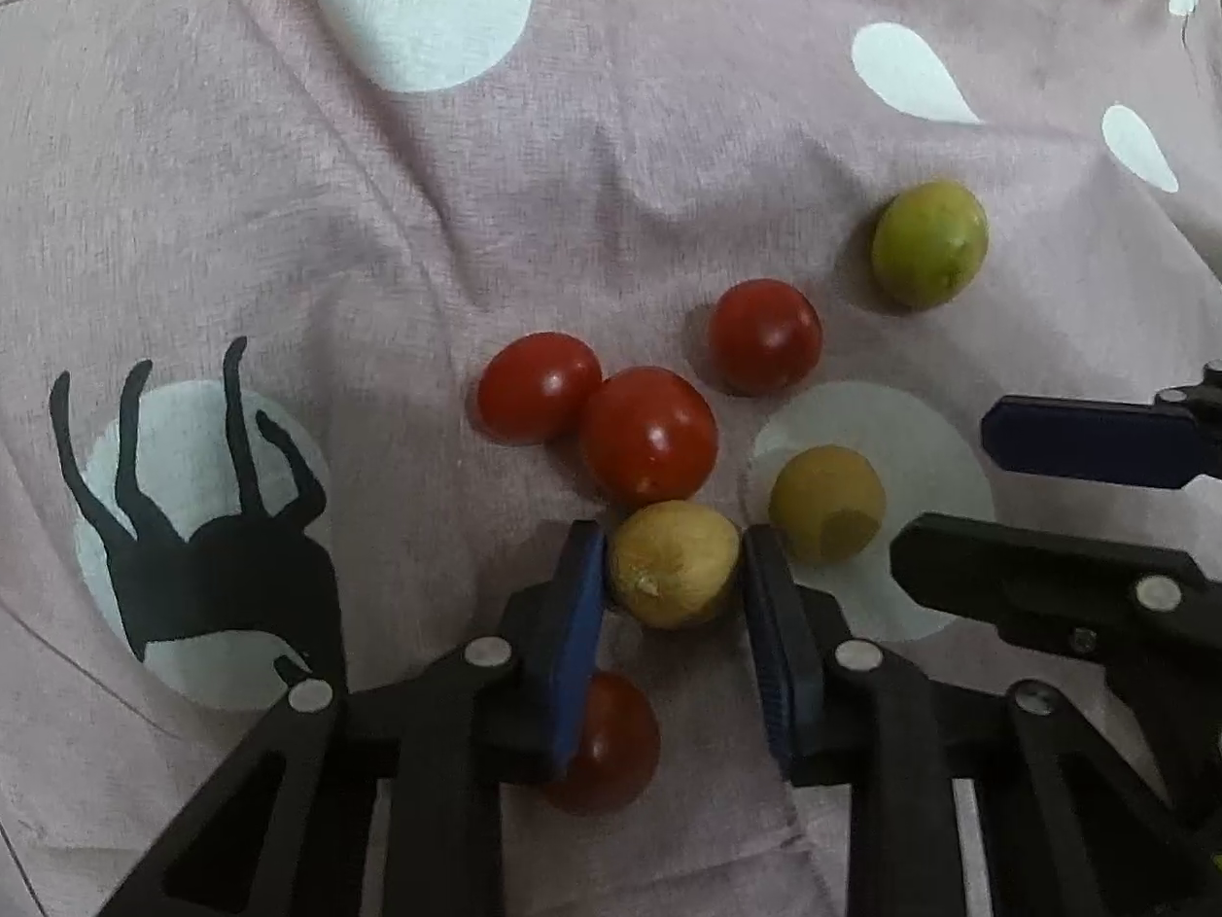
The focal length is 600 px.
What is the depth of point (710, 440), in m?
0.129
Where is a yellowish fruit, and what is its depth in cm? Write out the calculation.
Location: (677, 552)
Endpoints: (674, 501), (674, 628)
Span in the image = 628 - 501 = 127 px
True span ≈ 2.5 cm
Distance from the camera = focal length * true span / span in the image = 600 * 2.5 / 127 = 11.8 cm
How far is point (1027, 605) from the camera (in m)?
0.074
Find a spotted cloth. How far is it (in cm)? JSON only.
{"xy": [309, 83], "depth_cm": 10.4}
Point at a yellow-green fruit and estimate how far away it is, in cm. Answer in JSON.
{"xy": [930, 236], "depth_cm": 15.8}
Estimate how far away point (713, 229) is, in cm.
16.3
